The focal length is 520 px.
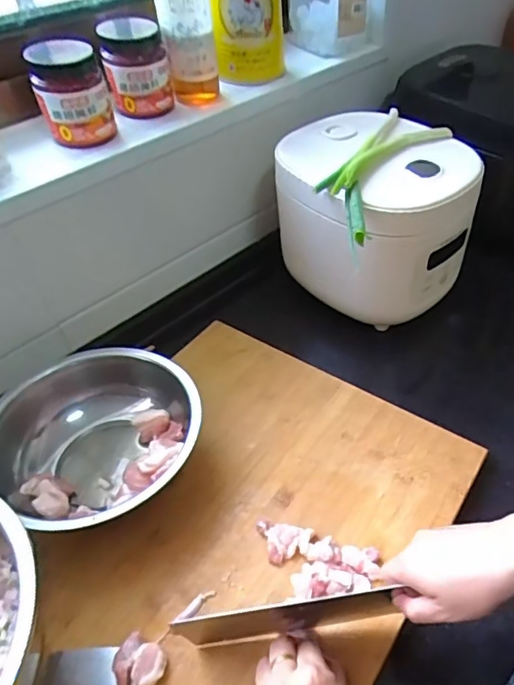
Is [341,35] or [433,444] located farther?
[341,35]

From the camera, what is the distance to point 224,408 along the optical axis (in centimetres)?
59.8

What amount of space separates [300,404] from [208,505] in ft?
0.50

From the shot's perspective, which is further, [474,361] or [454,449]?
[474,361]

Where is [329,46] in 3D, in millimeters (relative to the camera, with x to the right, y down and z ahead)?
(111, -423, 769)

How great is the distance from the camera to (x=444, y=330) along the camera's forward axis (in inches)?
34.79

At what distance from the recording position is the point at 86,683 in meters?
0.42

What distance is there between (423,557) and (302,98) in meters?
0.62

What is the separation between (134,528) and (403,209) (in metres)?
0.41

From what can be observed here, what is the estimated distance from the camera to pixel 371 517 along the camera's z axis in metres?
0.49

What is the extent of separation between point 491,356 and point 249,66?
60.8 centimetres

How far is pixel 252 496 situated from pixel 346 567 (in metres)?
0.12

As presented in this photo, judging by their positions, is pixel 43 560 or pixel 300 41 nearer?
pixel 43 560

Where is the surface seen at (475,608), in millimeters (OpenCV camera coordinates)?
(143, 175, 310)

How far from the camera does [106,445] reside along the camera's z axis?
1.920 feet

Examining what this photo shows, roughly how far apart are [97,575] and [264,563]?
14.9 cm

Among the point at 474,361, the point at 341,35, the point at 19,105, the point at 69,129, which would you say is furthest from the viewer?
the point at 474,361

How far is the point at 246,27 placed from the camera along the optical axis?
0.67m

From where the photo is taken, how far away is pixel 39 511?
1.650 ft

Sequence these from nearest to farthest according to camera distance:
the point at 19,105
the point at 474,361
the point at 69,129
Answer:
the point at 69,129
the point at 19,105
the point at 474,361

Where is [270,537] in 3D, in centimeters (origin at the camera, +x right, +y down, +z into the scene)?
(1.5, 18.5, 48.1)

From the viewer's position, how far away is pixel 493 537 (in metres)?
0.32

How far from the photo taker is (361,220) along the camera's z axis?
0.50 meters
